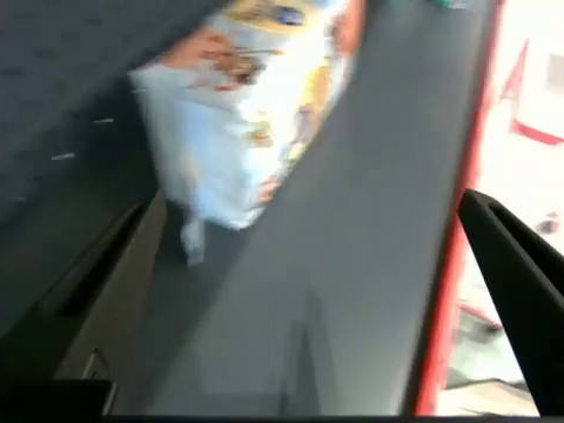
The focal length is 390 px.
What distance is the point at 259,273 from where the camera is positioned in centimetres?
26.2

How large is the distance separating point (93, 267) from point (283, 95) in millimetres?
173

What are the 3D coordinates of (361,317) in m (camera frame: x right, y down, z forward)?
(0.050, 0.067, 0.240)

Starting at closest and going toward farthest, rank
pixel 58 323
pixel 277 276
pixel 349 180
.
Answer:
pixel 58 323, pixel 277 276, pixel 349 180

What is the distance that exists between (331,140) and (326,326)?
17.4cm

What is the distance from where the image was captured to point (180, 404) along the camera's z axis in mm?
211

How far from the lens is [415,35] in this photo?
0.46 m

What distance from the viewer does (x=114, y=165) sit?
323mm

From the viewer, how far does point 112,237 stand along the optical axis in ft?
0.34

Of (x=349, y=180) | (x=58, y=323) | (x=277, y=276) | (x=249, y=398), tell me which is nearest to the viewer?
(x=58, y=323)

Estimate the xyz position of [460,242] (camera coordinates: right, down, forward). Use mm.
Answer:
(131, 23, 280)

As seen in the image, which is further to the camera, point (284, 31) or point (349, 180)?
point (349, 180)

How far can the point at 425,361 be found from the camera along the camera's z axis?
0.735 ft

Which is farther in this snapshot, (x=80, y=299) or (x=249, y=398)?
(x=249, y=398)

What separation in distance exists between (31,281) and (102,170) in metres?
0.10

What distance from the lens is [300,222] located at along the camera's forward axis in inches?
11.34

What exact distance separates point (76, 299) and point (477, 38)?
515 millimetres

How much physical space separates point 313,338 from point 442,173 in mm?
178

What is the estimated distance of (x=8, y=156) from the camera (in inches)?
10.64

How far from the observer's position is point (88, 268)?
0.301 ft

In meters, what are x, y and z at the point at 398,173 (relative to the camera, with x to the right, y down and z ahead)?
(0.097, -0.032, 0.318)

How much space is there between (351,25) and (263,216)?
18.2cm

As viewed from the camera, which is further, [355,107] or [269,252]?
[355,107]
